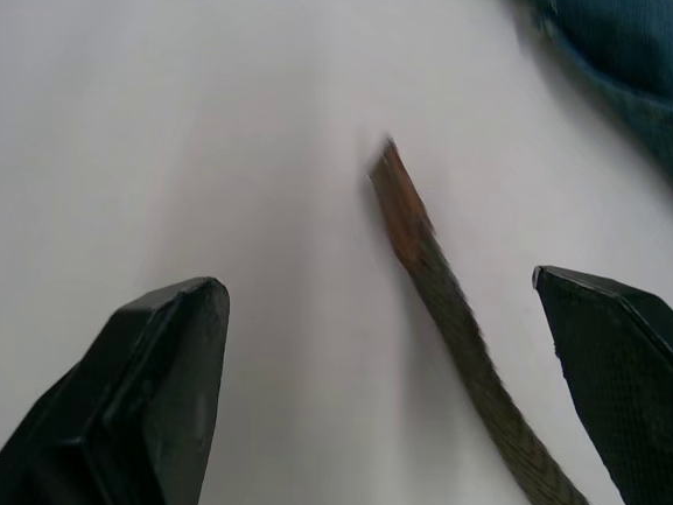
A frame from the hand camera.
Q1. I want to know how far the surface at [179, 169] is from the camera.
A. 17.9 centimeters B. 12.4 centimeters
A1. A. 17.9 centimeters

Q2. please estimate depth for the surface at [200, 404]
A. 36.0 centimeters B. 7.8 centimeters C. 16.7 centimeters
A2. B. 7.8 centimeters

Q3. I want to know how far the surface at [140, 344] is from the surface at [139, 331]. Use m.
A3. 0.002 meters

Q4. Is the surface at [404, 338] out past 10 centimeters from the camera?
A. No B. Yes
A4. B. Yes

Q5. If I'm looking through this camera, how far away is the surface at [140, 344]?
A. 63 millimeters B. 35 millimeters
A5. A. 63 millimeters

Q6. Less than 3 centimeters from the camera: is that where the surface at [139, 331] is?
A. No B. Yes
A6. A. No

